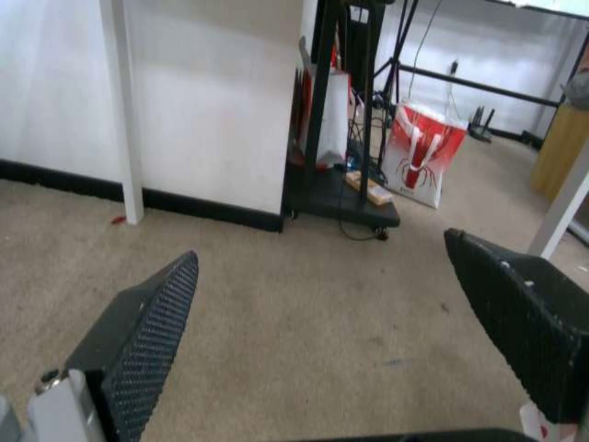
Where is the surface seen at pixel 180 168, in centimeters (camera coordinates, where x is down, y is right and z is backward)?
(-12.7, -34.4, -87.2)

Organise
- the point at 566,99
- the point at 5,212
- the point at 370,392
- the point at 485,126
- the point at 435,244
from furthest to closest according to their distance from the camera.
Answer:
the point at 485,126 → the point at 566,99 → the point at 435,244 → the point at 5,212 → the point at 370,392

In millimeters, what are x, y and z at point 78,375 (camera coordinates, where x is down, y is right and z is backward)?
(25, -50, -67)

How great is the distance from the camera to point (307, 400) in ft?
1.839

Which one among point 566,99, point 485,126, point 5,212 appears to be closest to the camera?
point 5,212

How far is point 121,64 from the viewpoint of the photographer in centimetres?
67.8

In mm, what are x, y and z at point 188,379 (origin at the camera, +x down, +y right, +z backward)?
(212, -202, -548)

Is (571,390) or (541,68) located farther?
(541,68)

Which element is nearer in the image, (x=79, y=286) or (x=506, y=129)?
(x=79, y=286)

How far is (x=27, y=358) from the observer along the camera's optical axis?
20.54 inches

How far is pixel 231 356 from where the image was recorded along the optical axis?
0.600m

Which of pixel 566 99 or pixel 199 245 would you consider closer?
pixel 199 245

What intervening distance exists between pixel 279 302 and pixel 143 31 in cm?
60.8

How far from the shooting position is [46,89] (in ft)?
2.575

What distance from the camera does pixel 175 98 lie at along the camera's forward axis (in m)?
0.795

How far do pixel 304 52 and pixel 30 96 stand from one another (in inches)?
32.71

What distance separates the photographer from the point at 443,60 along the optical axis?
8.680ft

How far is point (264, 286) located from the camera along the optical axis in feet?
2.497

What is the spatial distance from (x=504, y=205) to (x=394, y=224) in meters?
0.915

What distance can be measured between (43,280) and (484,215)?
5.311 ft

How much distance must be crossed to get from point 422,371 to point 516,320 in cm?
65.9

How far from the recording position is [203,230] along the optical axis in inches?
34.56

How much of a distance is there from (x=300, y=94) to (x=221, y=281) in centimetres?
61.5
